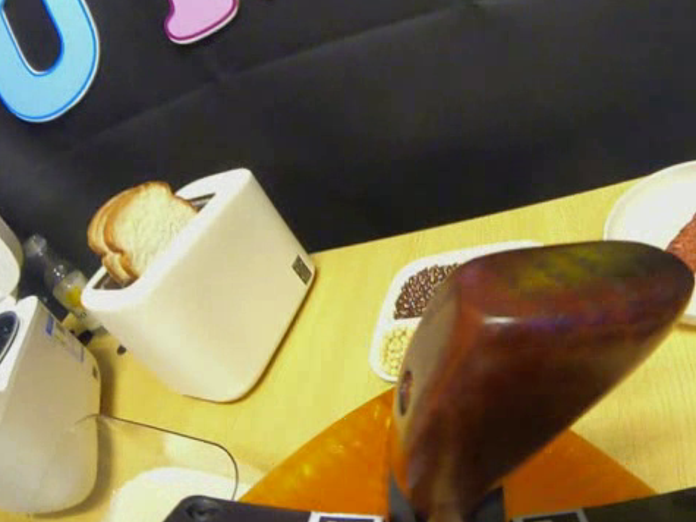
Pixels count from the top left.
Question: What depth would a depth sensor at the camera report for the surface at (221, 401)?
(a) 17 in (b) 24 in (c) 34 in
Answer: (a) 17 in

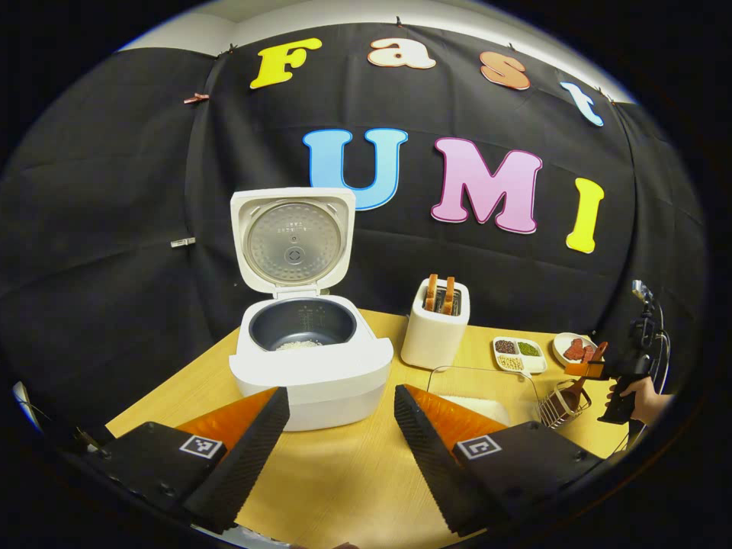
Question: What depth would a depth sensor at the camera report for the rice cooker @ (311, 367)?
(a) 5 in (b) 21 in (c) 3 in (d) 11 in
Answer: (d) 11 in

